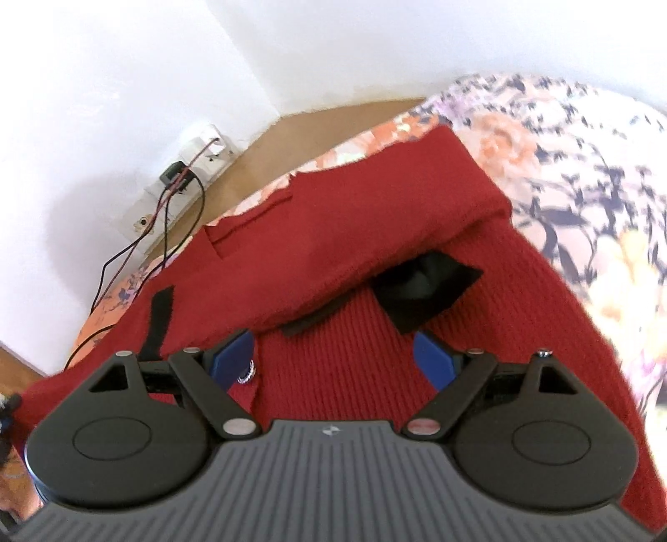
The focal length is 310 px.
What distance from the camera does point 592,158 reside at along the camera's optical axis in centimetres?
20.6

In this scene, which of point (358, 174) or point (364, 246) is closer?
point (364, 246)

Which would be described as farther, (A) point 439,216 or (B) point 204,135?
(B) point 204,135

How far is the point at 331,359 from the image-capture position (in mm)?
205

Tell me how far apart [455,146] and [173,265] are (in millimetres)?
374

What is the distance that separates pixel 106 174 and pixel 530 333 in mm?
617

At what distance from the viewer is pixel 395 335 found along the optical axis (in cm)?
19.4

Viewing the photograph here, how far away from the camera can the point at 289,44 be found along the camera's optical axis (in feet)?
1.553

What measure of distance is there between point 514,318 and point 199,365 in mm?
163

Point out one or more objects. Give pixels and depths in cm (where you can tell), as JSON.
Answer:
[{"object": "floral bedcover", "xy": [584, 187], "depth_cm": 19.4}, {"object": "socket", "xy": [197, 169]}, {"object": "red knit garment", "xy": [358, 217]}]

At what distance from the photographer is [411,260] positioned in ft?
0.722

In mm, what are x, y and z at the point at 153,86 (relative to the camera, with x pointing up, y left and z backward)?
(326, 335, -446)

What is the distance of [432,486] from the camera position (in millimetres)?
39

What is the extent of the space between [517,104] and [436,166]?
0.500ft

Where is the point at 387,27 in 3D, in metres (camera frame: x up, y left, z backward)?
(0.341, -0.080, -0.358)

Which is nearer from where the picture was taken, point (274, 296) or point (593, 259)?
point (593, 259)

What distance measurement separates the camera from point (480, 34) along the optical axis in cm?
28.9

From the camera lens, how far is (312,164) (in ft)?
1.342
